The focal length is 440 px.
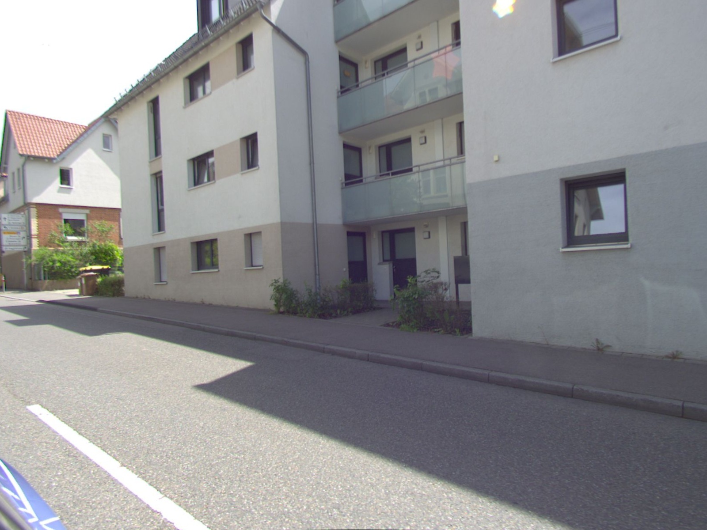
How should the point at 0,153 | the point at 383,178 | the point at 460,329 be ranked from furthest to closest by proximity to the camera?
the point at 0,153 > the point at 383,178 > the point at 460,329

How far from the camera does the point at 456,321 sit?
818cm

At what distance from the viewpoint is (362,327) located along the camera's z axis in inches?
356

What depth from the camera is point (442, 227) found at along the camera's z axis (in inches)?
513

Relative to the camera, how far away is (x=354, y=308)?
1151 centimetres

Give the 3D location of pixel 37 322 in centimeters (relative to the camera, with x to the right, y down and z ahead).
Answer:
(-862, 152, 1225)

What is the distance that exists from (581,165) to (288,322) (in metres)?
6.56

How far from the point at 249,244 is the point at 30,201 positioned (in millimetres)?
22332

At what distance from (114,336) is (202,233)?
586 centimetres

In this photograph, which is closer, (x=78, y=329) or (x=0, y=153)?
(x=78, y=329)

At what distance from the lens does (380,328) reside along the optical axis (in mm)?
8783

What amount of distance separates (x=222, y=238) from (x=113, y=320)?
3.85 metres

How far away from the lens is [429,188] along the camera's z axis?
464 inches

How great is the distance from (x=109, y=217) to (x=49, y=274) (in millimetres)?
5588

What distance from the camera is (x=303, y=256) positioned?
1273cm

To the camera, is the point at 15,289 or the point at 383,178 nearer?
the point at 383,178

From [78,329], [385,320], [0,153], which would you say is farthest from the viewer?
[0,153]

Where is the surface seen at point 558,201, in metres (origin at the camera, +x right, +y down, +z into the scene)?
(3.18, -0.95, 6.74)

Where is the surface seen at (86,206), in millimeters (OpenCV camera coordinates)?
(-17970, -3812, 30186)

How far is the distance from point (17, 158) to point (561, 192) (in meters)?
34.1

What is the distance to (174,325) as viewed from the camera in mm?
11034

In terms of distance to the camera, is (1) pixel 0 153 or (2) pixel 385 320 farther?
(1) pixel 0 153

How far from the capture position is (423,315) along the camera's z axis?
28.9 ft
